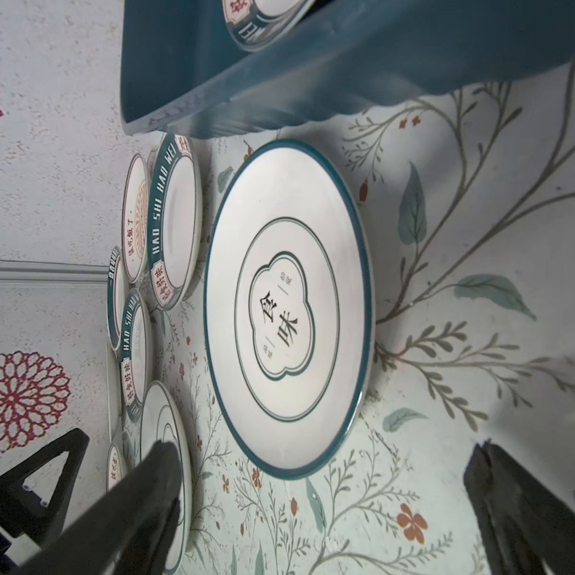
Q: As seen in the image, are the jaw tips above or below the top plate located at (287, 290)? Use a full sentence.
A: In the image, the jaw tips are below the top plate located at (287, 290).
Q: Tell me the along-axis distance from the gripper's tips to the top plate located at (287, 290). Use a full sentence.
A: Looking down the gripper's axis, the fingertips are behind the top plate located at (287, 290) by 4.6 in.
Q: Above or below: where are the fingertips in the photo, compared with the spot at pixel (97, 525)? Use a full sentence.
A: In the photo, the fingertips are above the spot at pixel (97, 525).
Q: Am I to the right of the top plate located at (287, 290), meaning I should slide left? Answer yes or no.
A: yes
